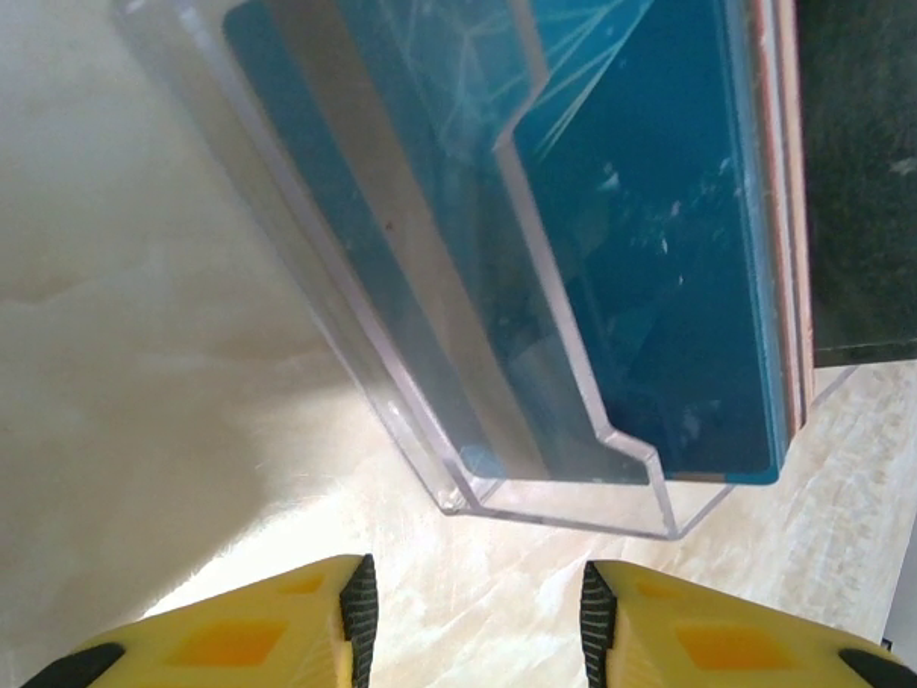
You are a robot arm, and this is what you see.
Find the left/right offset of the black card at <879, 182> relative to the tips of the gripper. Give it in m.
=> 0.055 metres right
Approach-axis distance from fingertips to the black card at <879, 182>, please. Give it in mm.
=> 16 millimetres
